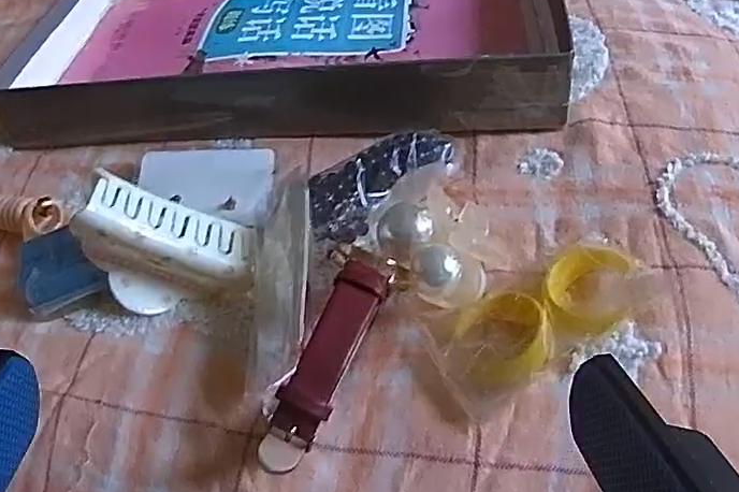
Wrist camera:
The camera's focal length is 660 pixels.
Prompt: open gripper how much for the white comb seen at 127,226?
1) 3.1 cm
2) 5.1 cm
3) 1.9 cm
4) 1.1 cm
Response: 1) 3.1 cm

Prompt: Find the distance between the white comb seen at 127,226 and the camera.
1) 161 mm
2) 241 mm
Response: 2) 241 mm

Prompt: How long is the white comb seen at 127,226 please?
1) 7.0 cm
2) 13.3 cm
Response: 1) 7.0 cm

